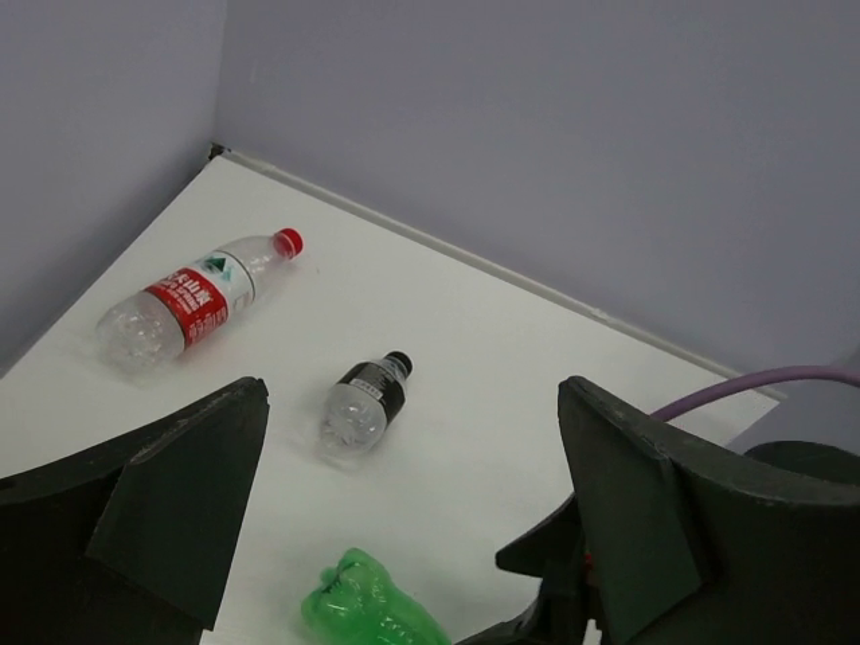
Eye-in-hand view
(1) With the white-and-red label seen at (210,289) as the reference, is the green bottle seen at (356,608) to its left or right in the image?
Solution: Right
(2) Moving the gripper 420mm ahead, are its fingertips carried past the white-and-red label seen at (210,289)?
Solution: Yep
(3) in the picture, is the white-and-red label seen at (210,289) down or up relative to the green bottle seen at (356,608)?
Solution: Up
